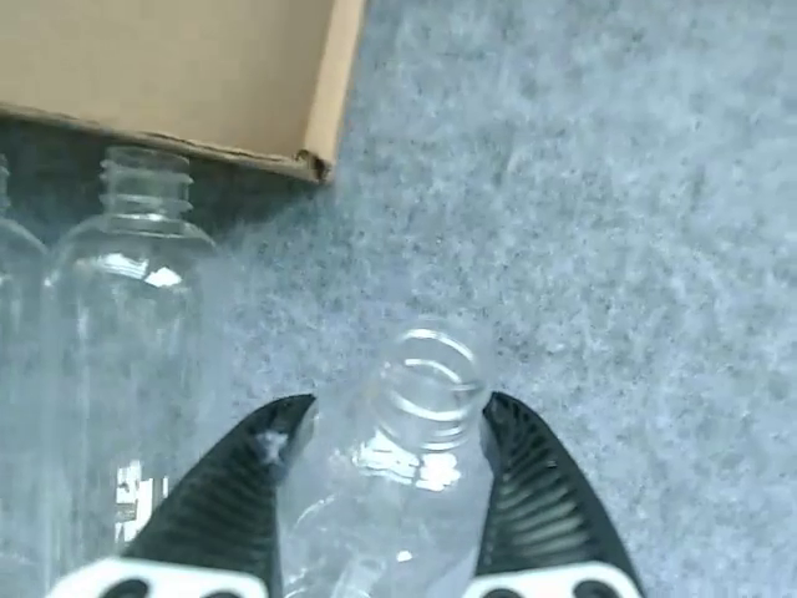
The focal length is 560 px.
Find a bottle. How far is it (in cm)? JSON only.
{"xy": [128, 343], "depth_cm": 15.3}
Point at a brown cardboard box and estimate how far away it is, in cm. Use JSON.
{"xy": [233, 80], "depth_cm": 14.8}
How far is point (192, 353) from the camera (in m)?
0.15
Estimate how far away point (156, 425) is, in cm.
15.6
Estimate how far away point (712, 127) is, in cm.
16.4
